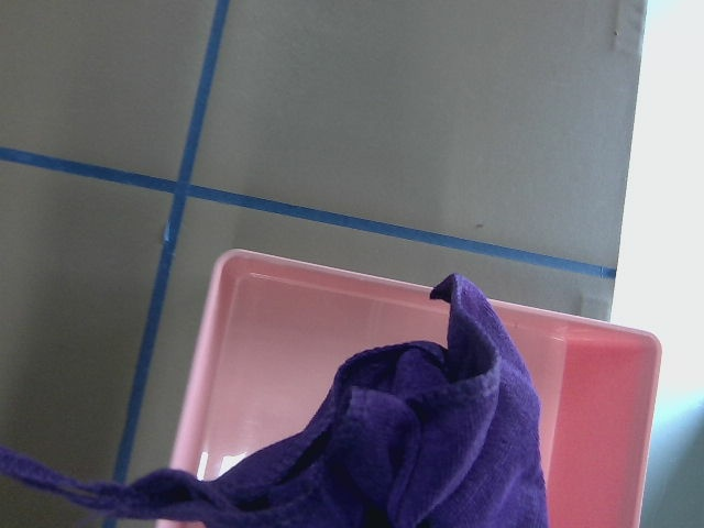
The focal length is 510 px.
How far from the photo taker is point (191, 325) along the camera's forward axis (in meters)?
0.41

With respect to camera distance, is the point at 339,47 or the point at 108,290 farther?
the point at 339,47

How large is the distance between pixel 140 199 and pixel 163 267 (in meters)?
0.06

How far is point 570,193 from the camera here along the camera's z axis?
1.581 ft

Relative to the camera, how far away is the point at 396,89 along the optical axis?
0.46 meters

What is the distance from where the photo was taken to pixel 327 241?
0.44 metres

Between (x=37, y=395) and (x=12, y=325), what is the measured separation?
2.27 inches

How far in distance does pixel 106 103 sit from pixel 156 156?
5.8 cm

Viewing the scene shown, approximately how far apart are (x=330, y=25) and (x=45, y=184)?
0.893ft

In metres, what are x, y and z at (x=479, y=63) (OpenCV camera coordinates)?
(0.117, -0.186, 0.474)

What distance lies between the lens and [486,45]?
477 millimetres

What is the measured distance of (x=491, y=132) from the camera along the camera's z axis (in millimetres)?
471

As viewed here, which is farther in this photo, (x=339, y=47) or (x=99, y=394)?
(x=339, y=47)

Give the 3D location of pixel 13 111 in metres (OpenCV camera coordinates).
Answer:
(-0.269, -0.119, 0.400)

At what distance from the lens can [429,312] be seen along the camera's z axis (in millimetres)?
447

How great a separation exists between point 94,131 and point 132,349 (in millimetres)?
178

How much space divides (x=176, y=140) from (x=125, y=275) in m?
0.12

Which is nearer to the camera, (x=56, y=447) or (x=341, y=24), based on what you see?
(x=56, y=447)

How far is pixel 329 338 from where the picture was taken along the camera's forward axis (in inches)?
16.93

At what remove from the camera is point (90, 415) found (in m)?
0.40

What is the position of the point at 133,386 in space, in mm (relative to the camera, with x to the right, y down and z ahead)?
(-174, 99, 403)
